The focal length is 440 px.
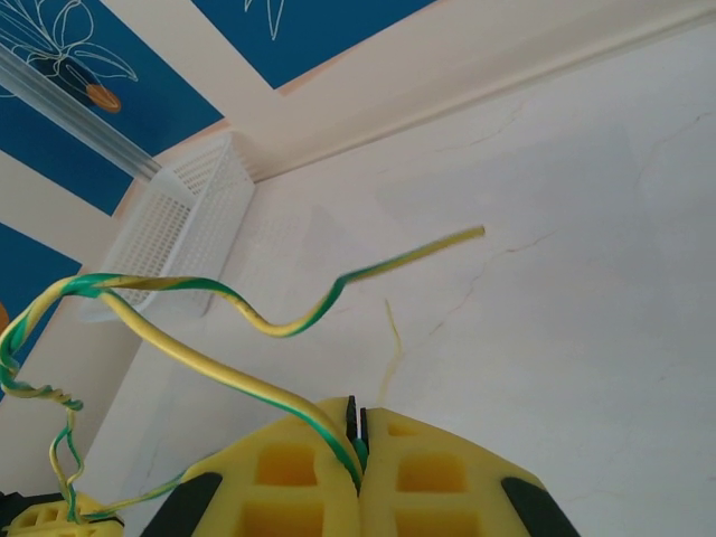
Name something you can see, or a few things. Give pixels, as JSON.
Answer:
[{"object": "yellow-green cable", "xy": [224, 375]}]

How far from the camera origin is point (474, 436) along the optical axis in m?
0.34

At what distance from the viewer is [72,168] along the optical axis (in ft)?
2.62

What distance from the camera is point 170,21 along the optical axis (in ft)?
1.95

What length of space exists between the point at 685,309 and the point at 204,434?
514 mm

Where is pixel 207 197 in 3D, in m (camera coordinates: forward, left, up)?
(0.682, 0.230, 0.110)

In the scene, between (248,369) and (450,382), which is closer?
(450,382)

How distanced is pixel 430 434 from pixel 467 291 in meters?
0.36

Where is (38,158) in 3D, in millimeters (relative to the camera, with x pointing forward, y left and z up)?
(758, 553, 192)

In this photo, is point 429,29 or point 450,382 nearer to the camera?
point 450,382

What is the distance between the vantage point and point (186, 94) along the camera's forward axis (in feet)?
2.32

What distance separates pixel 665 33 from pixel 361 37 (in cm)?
32.6

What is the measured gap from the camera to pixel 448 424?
0.36 m

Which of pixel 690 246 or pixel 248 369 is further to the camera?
pixel 248 369

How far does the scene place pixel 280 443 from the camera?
0.07m

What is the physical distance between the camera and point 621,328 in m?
0.32

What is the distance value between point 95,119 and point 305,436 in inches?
36.41

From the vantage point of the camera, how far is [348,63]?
1.920ft
